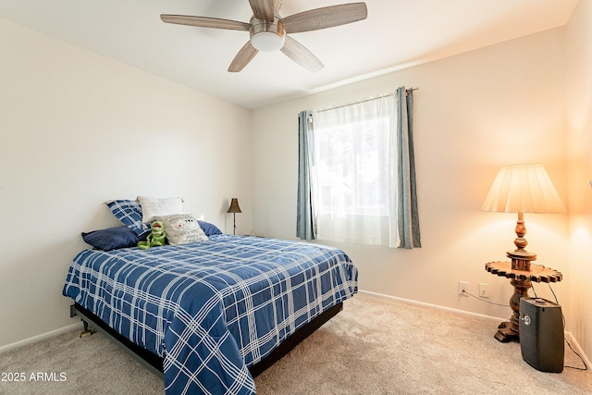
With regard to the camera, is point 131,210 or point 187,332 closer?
point 187,332

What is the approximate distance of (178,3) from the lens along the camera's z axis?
6.26 ft

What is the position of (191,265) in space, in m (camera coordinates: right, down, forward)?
(-0.69, 0.45, 1.71)

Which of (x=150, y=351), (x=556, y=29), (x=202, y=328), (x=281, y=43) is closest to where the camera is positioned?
(x=202, y=328)

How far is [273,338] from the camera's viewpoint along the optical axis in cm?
155

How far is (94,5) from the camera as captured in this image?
193 cm

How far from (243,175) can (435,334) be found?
3.21m

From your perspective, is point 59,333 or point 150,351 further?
point 59,333

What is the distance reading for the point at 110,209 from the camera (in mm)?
2615

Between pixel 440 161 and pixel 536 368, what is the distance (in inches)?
70.9

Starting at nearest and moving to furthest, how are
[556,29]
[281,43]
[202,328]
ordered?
[202,328] → [281,43] → [556,29]

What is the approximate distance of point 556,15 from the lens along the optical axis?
2.05 m

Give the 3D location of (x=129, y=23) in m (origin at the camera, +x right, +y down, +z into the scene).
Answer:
(-1.37, -1.42, 2.13)

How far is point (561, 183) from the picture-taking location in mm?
2148

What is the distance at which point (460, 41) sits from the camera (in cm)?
239

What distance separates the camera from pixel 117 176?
271cm

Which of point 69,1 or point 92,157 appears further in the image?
point 92,157

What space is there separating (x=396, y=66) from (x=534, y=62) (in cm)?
117

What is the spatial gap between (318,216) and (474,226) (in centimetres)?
172

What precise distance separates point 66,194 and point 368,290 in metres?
3.27

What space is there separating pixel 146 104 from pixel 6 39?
3.60ft

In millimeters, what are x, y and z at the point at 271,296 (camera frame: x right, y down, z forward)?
(-149, 600, 1578)

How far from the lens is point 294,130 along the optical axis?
3.79 metres
